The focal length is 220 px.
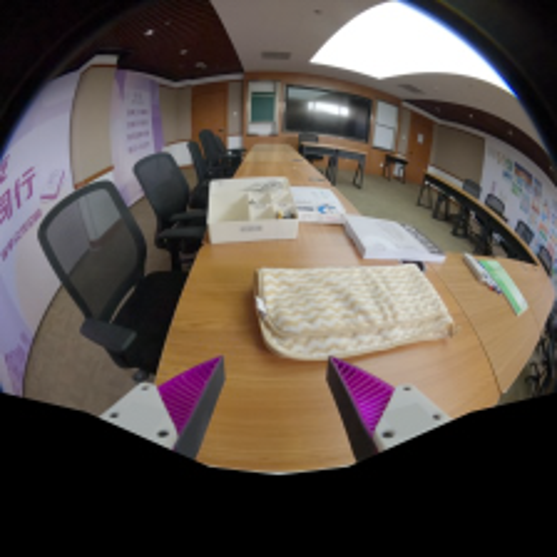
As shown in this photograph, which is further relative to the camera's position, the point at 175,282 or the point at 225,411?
the point at 175,282

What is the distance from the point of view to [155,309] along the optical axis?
744 mm

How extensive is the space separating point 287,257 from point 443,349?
374mm

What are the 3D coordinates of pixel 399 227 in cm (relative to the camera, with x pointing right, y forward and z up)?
(37.7, 59.7, 15.8)

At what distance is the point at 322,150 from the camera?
3.358 meters

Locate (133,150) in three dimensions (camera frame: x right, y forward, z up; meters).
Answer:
(-2.365, 2.434, 2.064)

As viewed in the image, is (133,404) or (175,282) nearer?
(133,404)

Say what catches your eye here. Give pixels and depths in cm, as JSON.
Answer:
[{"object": "white box", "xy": [252, 210], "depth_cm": 51.4}, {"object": "wooden table", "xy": [274, 399], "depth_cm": 23.6}, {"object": "screen", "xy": [324, 113], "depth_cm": 418.6}]

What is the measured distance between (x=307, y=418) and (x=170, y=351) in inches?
8.18

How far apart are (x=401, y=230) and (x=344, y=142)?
18.284 ft

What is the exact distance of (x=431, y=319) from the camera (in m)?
0.308

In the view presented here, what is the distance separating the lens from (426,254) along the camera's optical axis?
1.570 feet

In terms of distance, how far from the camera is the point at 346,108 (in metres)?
4.070

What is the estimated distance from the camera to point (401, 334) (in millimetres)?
295

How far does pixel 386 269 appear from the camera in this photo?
1.337 feet

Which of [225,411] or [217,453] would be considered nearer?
[217,453]

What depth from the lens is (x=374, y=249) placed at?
0.469 metres

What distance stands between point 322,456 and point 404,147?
7.214 metres
